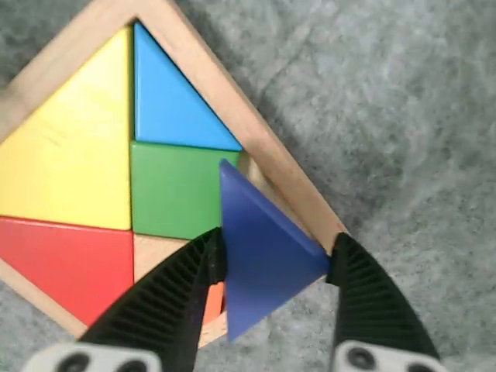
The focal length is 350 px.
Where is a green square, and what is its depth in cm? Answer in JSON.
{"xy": [174, 190], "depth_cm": 12.1}
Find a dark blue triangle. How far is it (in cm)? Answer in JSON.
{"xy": [263, 248], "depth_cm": 11.9}
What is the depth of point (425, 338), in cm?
8.2
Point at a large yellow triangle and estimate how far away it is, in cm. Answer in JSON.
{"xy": [70, 155], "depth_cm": 11.9}
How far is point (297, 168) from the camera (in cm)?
12.2
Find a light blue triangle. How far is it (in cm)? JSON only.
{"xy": [171, 93], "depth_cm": 10.8}
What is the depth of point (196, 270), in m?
0.105
